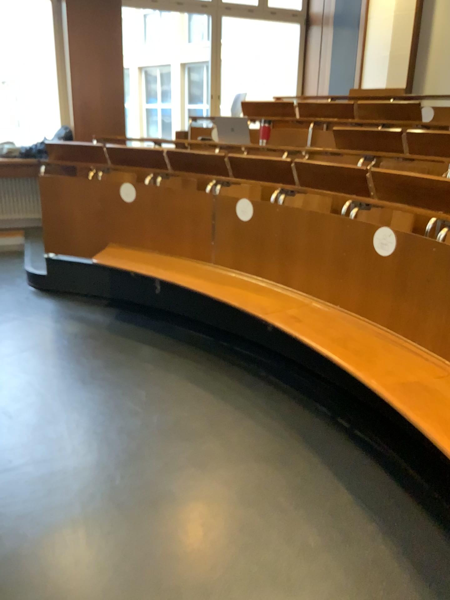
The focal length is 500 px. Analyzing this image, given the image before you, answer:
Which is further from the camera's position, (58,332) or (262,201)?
(58,332)

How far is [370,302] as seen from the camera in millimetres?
2584

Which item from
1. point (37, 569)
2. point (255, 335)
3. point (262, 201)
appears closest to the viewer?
point (37, 569)

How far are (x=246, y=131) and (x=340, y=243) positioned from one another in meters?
1.95

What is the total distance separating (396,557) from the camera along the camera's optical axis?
71.5 inches

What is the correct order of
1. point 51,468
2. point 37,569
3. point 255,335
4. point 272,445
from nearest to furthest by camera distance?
point 37,569, point 51,468, point 272,445, point 255,335

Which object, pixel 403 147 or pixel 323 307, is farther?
pixel 403 147

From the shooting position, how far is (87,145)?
4086 mm

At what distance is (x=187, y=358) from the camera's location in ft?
10.6

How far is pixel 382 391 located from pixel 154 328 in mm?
2033

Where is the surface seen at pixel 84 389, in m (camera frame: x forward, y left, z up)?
(2.85, 0.79, -0.54)

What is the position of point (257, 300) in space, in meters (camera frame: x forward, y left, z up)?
(2.93, -0.20, -0.04)

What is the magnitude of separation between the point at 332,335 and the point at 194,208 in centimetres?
150

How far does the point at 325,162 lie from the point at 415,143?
84cm

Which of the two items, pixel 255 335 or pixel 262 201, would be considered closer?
pixel 262 201

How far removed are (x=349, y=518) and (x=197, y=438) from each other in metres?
0.80

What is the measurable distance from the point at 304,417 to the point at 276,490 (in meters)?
0.58

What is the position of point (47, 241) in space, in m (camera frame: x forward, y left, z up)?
(4.34, 1.52, 0.45)

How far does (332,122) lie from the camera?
4402mm

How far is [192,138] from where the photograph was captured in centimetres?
436

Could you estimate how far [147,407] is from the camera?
106 inches

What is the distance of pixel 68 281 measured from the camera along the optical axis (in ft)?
14.2

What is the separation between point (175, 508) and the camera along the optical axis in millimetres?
2004
